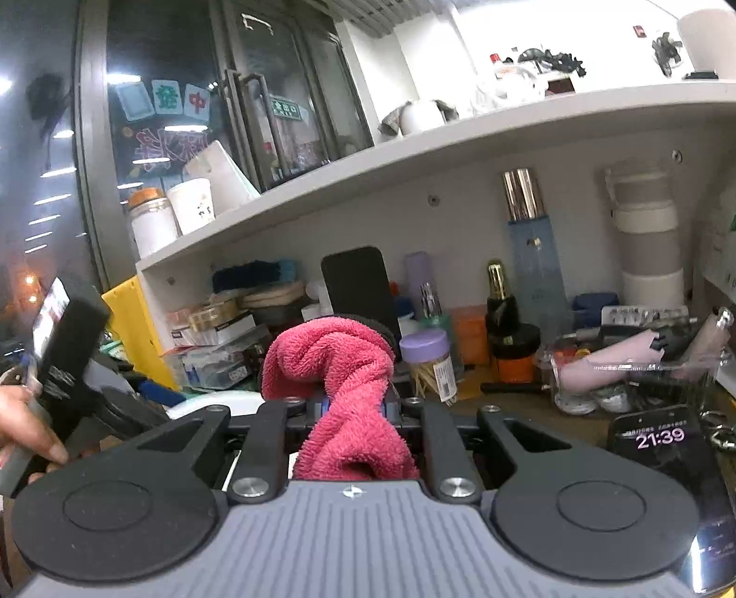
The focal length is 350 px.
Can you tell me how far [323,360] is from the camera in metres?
0.120

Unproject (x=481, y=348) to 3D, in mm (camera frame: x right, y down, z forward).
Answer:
(132, 57, 388)

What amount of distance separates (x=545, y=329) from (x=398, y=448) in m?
0.314

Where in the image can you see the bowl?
[212,401]

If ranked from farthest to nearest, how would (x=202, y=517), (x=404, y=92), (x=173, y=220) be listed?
1. (x=404, y=92)
2. (x=173, y=220)
3. (x=202, y=517)

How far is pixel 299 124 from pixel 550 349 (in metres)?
2.122

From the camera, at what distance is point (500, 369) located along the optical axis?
1.090ft

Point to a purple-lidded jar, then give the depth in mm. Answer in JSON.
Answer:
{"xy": [426, 360], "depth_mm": 313}

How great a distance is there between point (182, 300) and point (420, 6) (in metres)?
3.438

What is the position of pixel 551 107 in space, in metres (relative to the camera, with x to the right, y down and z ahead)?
(0.121, -0.125, 0.180)

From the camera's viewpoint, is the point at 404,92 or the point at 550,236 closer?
the point at 550,236

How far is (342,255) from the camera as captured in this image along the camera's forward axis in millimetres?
343

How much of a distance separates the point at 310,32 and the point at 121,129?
6.168ft

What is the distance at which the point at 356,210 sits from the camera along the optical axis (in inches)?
18.88

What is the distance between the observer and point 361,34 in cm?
262.9

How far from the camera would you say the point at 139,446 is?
0.059 meters

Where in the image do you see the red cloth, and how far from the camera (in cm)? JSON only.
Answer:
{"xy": [339, 372], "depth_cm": 11.4}

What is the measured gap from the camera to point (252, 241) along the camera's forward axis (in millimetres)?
584

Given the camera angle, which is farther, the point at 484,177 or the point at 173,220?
the point at 173,220

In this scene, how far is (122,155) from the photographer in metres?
1.012

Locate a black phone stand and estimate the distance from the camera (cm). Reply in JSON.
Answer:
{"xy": [357, 287], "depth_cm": 34.5}
